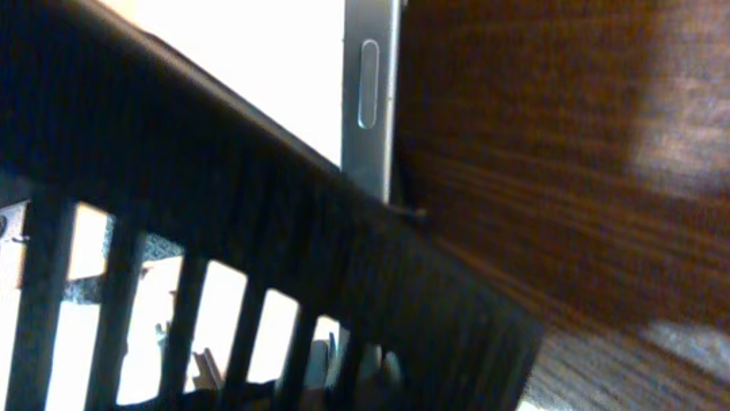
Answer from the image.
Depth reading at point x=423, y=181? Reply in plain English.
4.5 inches or so.
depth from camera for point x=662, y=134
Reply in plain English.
It's 2.5 inches away.
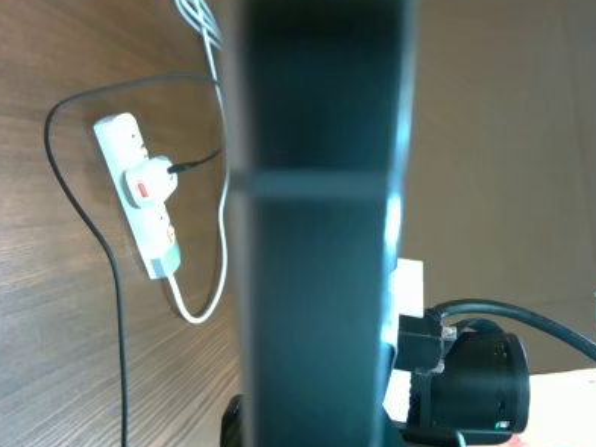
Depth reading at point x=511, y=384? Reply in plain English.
9.7 inches or so.
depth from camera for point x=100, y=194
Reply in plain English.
It's 21.9 inches away.
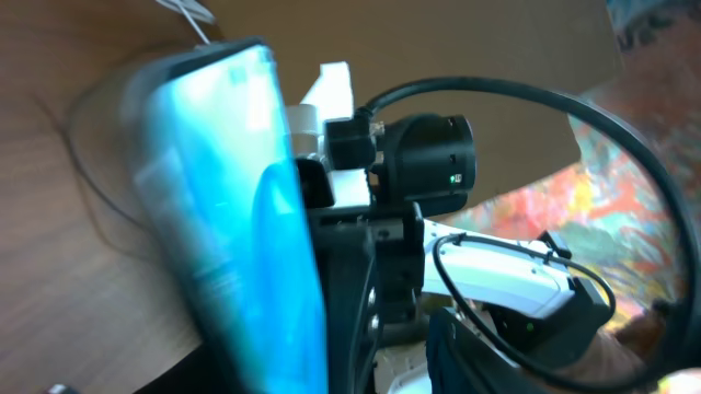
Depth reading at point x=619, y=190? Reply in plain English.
89.4 inches or so.
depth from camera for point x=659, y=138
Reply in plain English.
It's 83.3 inches away.
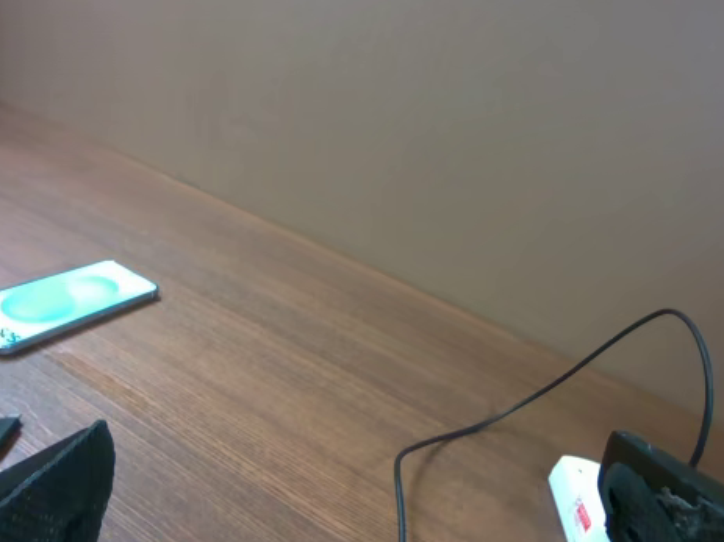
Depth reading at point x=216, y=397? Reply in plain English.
14.6 inches or so.
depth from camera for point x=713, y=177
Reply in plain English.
It's 19.9 inches away.
